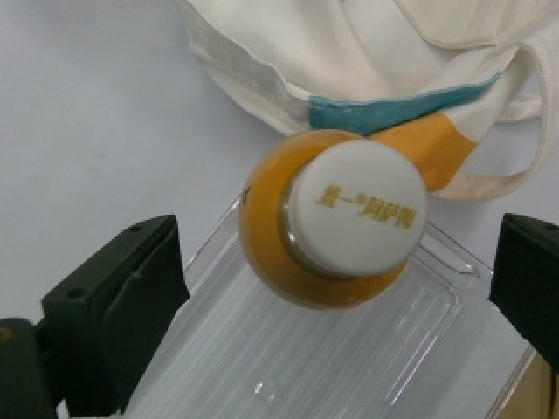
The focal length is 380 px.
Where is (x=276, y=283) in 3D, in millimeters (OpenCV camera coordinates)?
(-1, 23, 117)

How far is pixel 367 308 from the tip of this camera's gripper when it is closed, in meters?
0.151

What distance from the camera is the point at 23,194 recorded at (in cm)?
24.3

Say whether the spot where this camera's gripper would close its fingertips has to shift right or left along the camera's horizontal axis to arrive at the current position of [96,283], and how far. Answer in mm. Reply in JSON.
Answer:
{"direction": "left", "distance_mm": 47}

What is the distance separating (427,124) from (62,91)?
224 mm

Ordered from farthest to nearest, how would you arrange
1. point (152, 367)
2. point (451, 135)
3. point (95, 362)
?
point (152, 367), point (451, 135), point (95, 362)

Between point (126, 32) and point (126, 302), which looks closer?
point (126, 302)

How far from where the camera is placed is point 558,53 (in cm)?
16.3

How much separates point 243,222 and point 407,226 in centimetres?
5.5

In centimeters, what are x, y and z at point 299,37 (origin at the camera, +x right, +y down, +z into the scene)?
(1.1, -8.8, 19.3)

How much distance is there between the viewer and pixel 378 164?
0.077 m

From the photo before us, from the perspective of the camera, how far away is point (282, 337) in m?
0.242

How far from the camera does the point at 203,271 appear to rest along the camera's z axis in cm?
24.4

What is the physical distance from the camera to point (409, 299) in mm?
247

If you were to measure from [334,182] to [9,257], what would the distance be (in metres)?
0.238

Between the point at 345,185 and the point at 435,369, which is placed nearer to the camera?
the point at 345,185

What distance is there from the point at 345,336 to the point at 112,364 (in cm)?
19.8

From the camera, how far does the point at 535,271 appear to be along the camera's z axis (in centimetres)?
7.8

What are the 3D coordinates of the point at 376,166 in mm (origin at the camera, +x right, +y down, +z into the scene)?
(20, -9, 77)

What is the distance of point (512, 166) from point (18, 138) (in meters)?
0.328

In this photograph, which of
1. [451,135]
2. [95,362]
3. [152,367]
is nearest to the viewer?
[95,362]

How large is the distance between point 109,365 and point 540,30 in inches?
8.14

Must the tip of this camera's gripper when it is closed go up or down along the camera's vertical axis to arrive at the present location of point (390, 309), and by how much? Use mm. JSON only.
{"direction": "down", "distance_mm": 59}

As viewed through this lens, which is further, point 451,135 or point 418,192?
point 451,135

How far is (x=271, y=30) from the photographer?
19.9 cm

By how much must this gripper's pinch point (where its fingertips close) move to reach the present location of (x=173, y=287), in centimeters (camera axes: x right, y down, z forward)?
(-4.1, 1.1, -2.1)

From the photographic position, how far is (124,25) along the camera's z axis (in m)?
0.254
